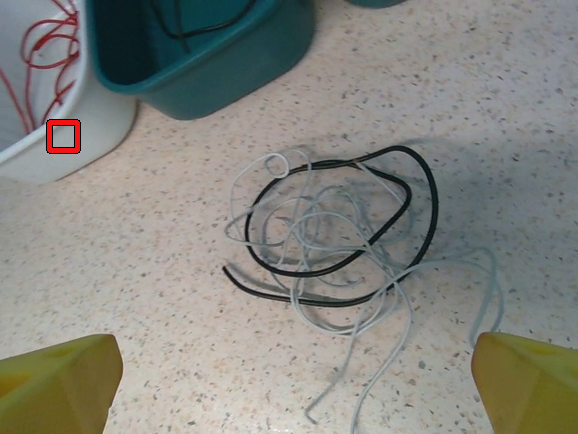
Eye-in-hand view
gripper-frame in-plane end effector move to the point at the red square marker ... left by 17.8 cm, up by 1.1 cm
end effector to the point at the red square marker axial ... 20.3 cm
